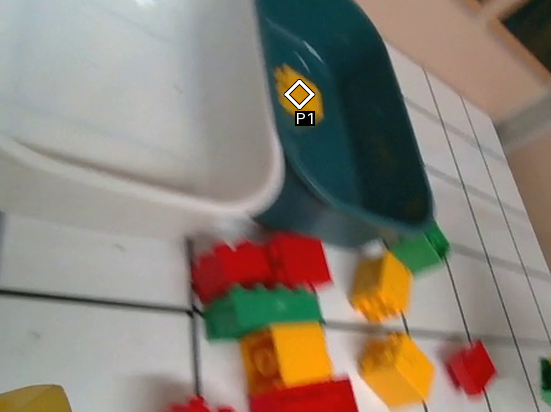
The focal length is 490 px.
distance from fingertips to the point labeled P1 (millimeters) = 346
